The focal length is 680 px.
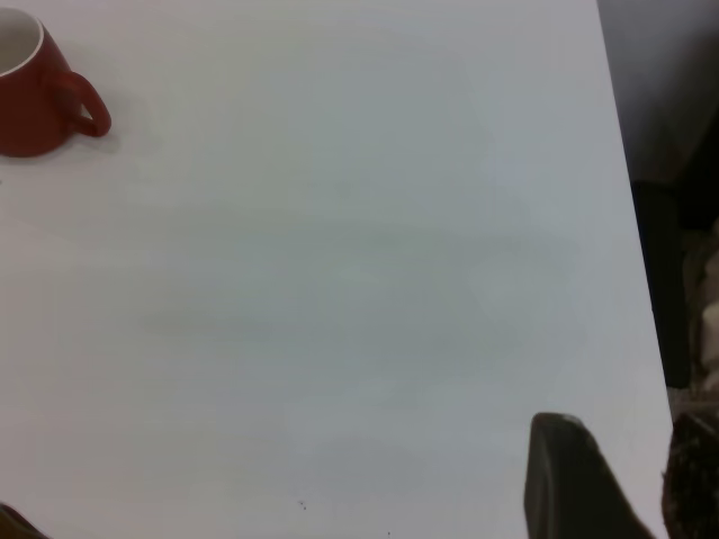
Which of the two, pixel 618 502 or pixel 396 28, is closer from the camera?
pixel 618 502

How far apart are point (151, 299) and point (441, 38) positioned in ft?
1.162

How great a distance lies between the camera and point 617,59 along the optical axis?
0.961 m

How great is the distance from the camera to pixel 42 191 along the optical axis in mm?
530

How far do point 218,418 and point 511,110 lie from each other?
355 mm

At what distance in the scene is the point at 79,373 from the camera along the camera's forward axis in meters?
0.462

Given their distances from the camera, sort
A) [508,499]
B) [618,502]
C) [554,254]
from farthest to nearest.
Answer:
[554,254], [508,499], [618,502]

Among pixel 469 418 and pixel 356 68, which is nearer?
pixel 469 418

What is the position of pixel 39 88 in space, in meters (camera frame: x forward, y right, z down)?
(0.489, -0.226, -0.129)

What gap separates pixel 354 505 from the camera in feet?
1.408

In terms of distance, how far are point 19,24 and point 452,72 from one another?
0.350m

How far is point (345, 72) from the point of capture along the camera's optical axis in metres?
0.608

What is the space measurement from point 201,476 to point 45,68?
0.303m

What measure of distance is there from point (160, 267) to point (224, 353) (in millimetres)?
86

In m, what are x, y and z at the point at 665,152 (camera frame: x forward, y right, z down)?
(1.101, 0.485, -0.186)

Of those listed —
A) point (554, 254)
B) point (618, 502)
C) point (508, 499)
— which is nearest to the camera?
point (618, 502)

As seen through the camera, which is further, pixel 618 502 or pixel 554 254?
pixel 554 254

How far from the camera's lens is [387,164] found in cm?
56.0

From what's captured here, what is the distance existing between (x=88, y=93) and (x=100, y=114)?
21 millimetres

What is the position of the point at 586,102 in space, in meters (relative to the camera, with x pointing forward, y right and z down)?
(0.605, 0.198, -0.145)

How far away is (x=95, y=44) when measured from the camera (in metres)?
0.607

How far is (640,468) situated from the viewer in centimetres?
44.9

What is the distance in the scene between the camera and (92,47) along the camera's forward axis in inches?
23.85
